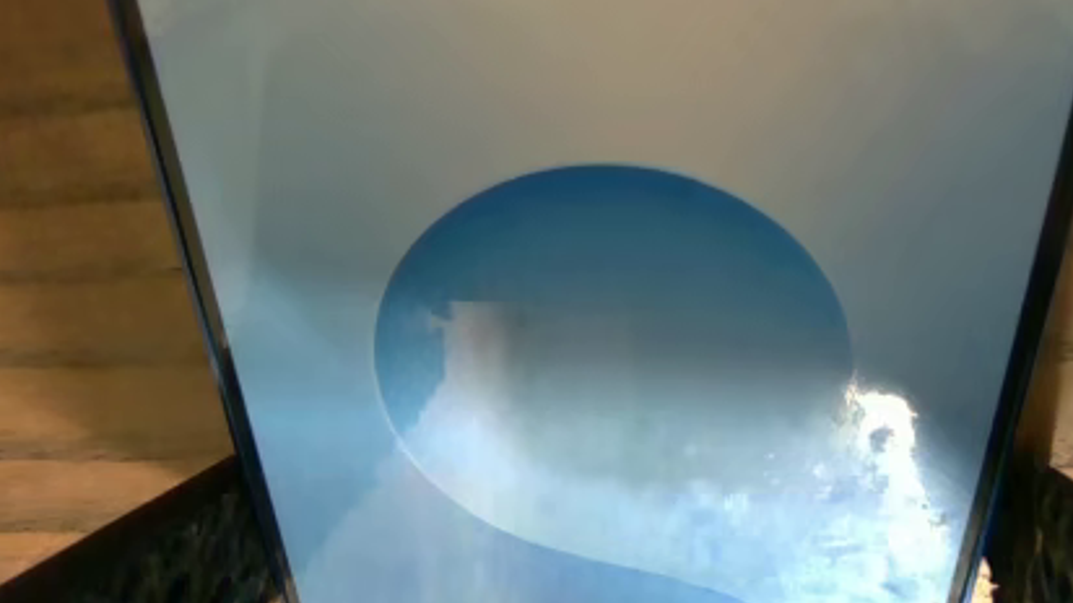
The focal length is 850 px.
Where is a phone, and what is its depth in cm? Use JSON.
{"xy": [619, 55], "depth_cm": 6.8}
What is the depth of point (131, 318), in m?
0.085
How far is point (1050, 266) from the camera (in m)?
0.079
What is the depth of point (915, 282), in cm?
7.8
